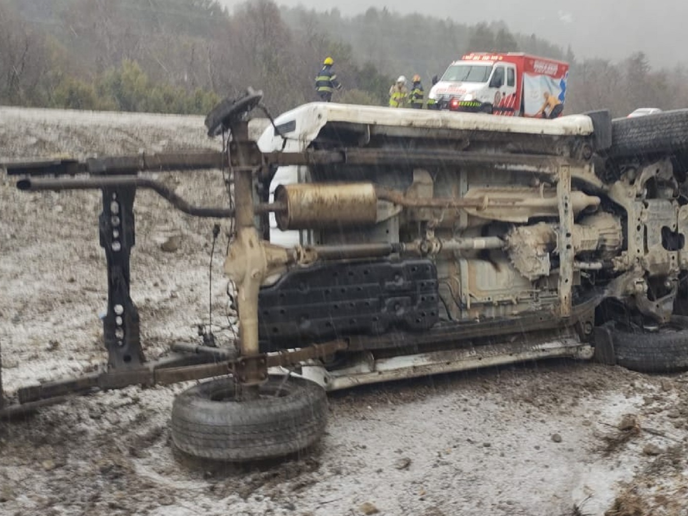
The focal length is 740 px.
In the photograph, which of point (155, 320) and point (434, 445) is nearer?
point (434, 445)

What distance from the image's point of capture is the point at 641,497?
9.91 ft

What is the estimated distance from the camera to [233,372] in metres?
3.81

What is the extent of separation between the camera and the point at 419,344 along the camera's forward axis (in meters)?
4.72

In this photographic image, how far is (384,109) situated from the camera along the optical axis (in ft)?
14.4

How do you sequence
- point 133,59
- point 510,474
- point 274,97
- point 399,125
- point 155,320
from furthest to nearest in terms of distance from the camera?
point 133,59
point 274,97
point 155,320
point 399,125
point 510,474

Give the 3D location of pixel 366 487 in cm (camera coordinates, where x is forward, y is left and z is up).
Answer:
(350, -11, -109)

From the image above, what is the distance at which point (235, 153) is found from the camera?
3.79 meters

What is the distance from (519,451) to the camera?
3.85 meters

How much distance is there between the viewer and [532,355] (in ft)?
16.6

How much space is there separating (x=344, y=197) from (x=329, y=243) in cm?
42

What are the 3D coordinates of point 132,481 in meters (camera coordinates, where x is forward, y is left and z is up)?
(3.48, 0.99, -1.04)

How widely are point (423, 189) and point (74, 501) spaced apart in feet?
8.94

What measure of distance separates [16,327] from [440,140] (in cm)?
375

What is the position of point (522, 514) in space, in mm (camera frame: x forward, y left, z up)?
(3214, -783, -1127)

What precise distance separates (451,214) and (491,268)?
1.61 feet

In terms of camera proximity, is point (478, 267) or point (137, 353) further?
point (478, 267)

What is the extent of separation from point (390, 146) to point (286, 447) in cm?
197

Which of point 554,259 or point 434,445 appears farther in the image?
point 554,259

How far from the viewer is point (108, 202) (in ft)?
12.5

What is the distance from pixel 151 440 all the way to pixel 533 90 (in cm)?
1600

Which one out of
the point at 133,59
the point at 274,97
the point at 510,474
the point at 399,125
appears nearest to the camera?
the point at 510,474

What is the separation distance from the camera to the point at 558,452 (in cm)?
381
